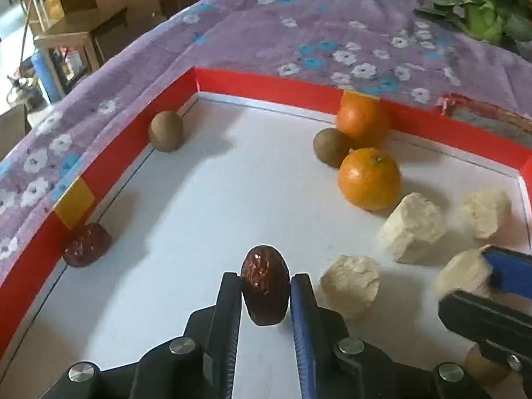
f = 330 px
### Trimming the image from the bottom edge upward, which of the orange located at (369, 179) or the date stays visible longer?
the orange

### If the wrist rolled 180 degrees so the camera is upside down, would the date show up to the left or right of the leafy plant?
right

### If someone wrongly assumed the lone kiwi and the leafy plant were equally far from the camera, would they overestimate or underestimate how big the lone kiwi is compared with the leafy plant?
overestimate

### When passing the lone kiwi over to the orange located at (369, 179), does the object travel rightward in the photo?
yes

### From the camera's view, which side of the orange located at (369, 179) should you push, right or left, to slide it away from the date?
left

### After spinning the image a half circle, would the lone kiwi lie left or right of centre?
right

